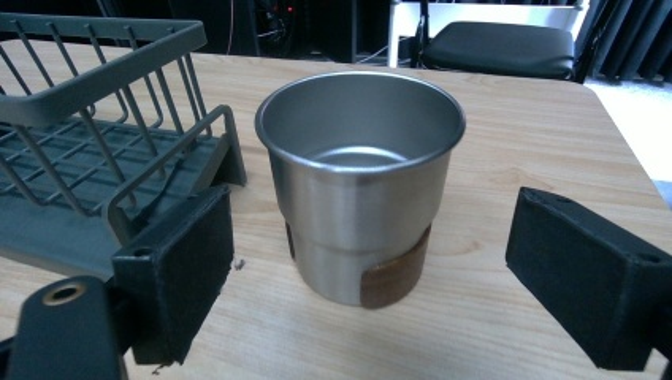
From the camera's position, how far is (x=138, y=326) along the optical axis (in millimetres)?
64

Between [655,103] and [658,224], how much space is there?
1877 millimetres

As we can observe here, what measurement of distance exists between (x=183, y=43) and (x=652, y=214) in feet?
0.88

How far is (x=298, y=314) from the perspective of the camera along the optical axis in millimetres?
158

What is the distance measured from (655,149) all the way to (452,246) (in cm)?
157.4

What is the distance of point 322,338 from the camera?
0.488 feet

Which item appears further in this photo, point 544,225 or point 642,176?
point 642,176

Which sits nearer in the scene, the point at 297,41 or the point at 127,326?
the point at 127,326

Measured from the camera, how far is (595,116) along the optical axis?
28.9cm

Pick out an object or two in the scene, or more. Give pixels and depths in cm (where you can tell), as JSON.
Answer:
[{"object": "steel cup", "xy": [360, 186], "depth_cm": 10.6}, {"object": "wire rack", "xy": [95, 159]}]

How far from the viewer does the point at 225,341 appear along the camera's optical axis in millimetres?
149

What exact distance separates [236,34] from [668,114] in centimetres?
185.3

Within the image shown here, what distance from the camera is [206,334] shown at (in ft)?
0.50

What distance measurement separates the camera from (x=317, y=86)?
0.16 m

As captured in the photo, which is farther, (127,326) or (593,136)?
(593,136)

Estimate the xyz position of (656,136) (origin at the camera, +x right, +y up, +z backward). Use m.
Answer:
(1.256, 0.206, -1.337)

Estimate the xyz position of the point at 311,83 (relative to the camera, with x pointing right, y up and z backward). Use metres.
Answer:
(-0.011, 0.048, -0.155)

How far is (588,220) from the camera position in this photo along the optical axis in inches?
2.86
